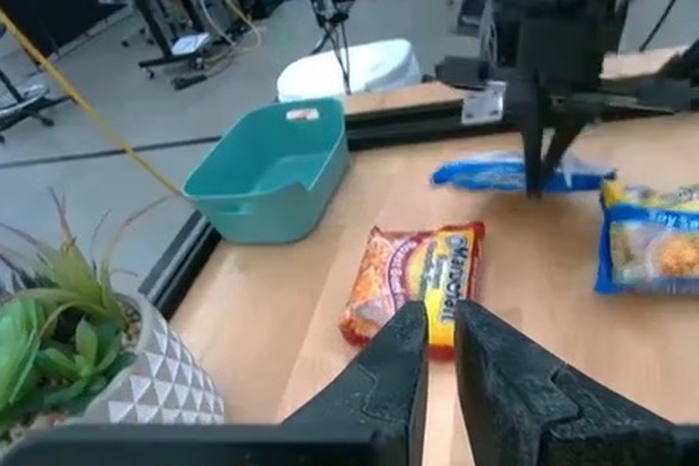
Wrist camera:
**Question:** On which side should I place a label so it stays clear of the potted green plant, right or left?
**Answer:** Right

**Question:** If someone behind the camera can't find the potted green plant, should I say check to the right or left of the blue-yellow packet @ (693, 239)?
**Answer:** Left

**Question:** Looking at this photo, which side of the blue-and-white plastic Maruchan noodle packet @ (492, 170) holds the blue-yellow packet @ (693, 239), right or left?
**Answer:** Right

